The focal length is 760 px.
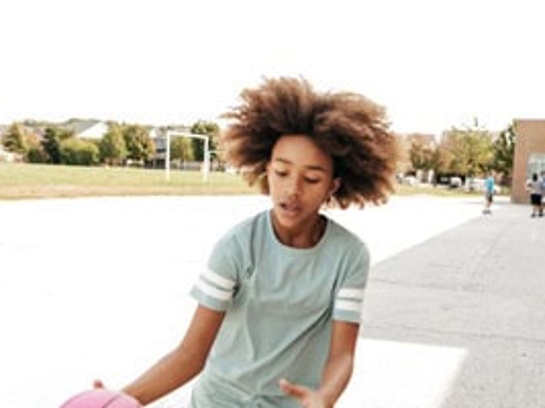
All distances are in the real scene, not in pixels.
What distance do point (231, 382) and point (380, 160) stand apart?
33.6 inches

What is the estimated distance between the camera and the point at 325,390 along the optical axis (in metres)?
1.97

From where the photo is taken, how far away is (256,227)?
2247 millimetres

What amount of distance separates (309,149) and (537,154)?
4646cm

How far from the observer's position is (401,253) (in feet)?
42.5

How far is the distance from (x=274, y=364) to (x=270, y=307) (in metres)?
0.17

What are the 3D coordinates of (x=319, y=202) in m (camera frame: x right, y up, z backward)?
(0.14, 0.00, -2.28)

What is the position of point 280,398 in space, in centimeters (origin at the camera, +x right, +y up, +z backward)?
(2, -57, -218)

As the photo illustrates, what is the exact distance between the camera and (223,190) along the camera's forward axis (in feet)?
133

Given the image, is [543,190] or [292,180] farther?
[543,190]

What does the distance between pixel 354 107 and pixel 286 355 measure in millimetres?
795

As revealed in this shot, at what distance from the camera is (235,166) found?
2653 mm

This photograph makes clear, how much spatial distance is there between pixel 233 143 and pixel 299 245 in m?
0.52

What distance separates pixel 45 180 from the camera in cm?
3963

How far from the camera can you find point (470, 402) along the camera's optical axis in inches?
183

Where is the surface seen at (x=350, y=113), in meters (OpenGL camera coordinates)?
(0.24, 0.28, -2.37)

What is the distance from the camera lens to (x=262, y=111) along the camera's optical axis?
8.08 ft

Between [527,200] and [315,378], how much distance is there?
154ft

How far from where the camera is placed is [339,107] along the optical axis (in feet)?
7.74
